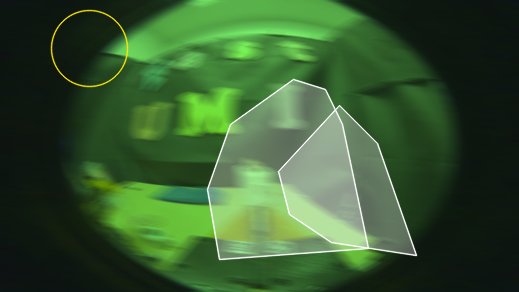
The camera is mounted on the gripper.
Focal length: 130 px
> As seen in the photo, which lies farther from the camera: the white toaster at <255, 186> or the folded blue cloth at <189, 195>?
The folded blue cloth.
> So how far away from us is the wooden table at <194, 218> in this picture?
40.8 cm.
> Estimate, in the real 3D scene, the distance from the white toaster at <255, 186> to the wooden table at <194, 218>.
27.9 cm.
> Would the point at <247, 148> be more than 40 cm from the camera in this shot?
Yes.
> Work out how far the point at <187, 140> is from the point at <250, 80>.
56.5 cm.
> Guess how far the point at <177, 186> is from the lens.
76.6 cm.
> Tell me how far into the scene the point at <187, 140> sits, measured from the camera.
72.6 cm.
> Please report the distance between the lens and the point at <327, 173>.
70.1 cm.
